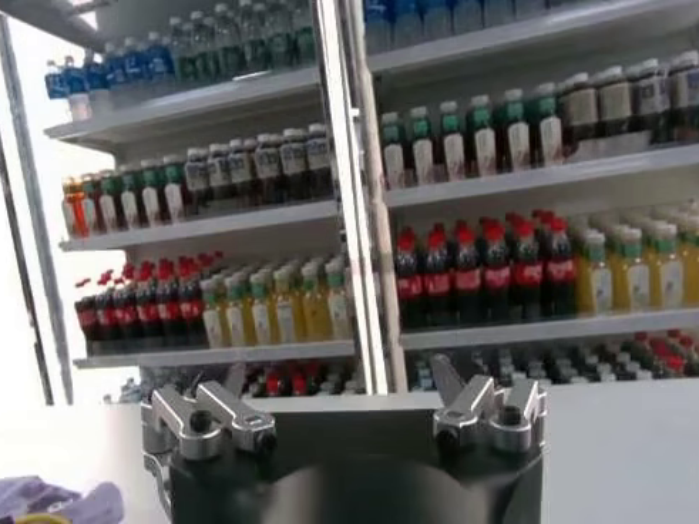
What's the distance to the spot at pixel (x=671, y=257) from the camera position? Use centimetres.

105.7 cm

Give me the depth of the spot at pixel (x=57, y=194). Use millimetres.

2077 mm

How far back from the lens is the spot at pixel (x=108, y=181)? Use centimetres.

136.4 cm

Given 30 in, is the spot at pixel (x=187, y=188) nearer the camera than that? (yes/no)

no

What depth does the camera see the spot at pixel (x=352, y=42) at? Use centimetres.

109.2 cm

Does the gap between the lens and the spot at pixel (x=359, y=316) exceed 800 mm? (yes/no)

yes

